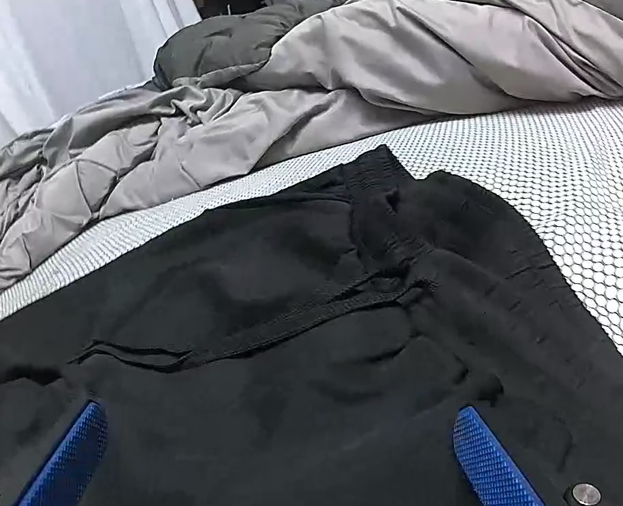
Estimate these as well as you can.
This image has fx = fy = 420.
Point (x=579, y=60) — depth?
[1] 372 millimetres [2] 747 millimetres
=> 1
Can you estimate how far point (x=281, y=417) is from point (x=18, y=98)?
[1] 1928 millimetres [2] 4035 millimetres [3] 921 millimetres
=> 1
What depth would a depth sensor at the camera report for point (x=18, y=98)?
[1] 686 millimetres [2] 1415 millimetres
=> 2
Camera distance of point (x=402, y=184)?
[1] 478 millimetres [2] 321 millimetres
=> 2
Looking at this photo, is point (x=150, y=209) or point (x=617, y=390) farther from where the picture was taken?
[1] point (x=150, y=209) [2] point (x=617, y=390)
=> 1
